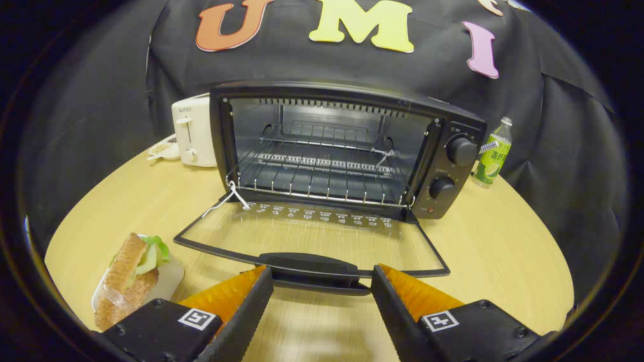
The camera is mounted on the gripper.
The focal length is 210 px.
the spot at pixel (398, 336) range from camera: 6.8 centimetres.
further back: the green-labelled bottle @ (492, 154) or the small dish @ (165, 148): The small dish.
the white pop-up toaster @ (194, 132) depth (from camera): 31.0 centimetres.
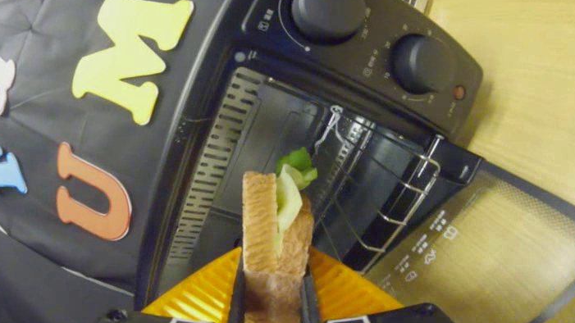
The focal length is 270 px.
the sandwich @ (276, 239) range from camera: 10.9 centimetres.
further back: the spot at pixel (472, 106) or the spot at pixel (141, 88): The spot at pixel (141, 88).
the spot at pixel (57, 150) depth (from camera): 58.8 centimetres.
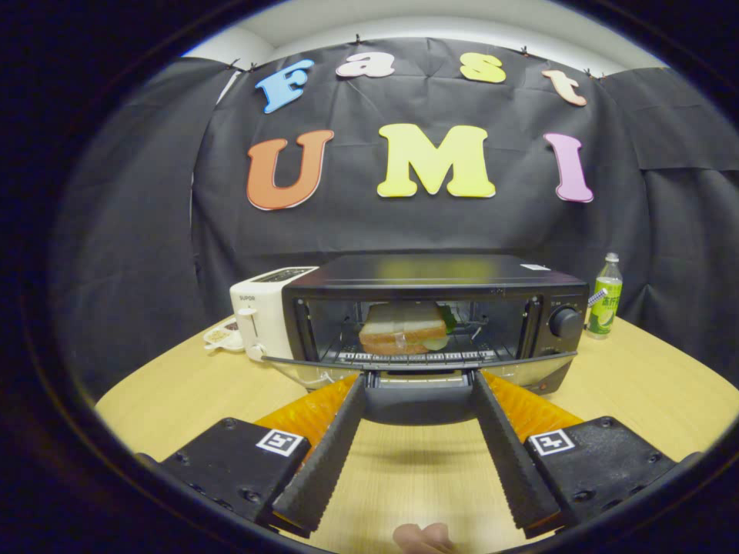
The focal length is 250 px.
the spot at pixel (372, 405) range from camera: 13.4 centimetres.
further back: the green drink bottle @ (609, 302) or the control knob @ (565, 321): The green drink bottle.
the small dish @ (224, 335) depth (from camera): 45.3 centimetres.
